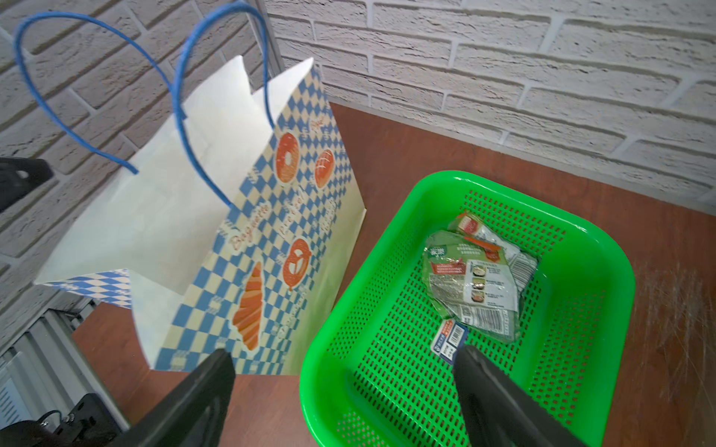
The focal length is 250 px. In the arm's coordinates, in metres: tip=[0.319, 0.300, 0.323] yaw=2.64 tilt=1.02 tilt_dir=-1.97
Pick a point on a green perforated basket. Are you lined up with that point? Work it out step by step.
Green perforated basket: pixel (604, 278)
Spot straight below the gripper: (380, 380)
Offset right in the image ≈ 0.276 m
Offset up in the image ≈ 0.099 m
Image right, in the arm's axes = (cos(yaw), sin(yaw)) = (cos(2.64), sin(2.64)) = (-0.877, 0.481)
Image up, in the arm's axes = (-sin(yaw), cos(yaw)) = (-0.481, -0.877)
Move = offset right × image right + offset up × image up = 0.276 × (-0.877, 0.481) + 0.099 × (-0.481, -0.877) = (-0.290, 0.046) m
Goal = tip + move = (0.319, 0.300) + (-0.290, 0.046) = (0.029, 0.346) m
Distance to move = √((-0.290)² + 0.046²) = 0.294 m
Lined up (within 0.02 m)? 0.294 ≥ 0.02, so no
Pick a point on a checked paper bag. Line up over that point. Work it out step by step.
Checked paper bag: pixel (270, 239)
Spot straight below the gripper: (380, 380)
Offset right in the image ≈ -0.087 m
Offset up in the image ≈ 0.101 m
Image right, in the arm's axes = (cos(yaw), sin(yaw)) = (cos(2.64), sin(2.64)) = (-0.877, 0.481)
Image up, in the arm's axes = (-sin(yaw), cos(yaw)) = (-0.481, -0.877)
Move = offset right × image right + offset up × image up = -0.087 × (-0.877, 0.481) + 0.101 × (-0.481, -0.877) = (0.028, -0.130) m
Goal = tip + move = (0.319, 0.300) + (0.028, -0.130) = (0.347, 0.170) m
Distance to move = √(0.028² + (-0.130)²) = 0.133 m
Lined up before the move (within 0.02 m)? 0.133 ≥ 0.02, so no
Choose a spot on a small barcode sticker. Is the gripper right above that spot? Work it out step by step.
Small barcode sticker: pixel (449, 340)
Spot straight below the gripper: (380, 380)
Offset right in the image ≈ 0.100 m
Offset up in the image ≈ 0.046 m
Image right, in the arm's axes = (cos(yaw), sin(yaw)) = (cos(2.64), sin(2.64)) = (-0.877, 0.481)
Image up, in the arm's axes = (-sin(yaw), cos(yaw)) = (-0.481, -0.877)
Move = offset right × image right + offset up × image up = 0.100 × (-0.877, 0.481) + 0.046 × (-0.481, -0.877) = (-0.110, 0.008) m
Goal = tip + move = (0.319, 0.300) + (-0.110, 0.008) = (0.209, 0.308) m
Distance to move = √((-0.110)² + 0.008²) = 0.110 m
Lined up (within 0.02 m)? 0.110 ≥ 0.02, so no
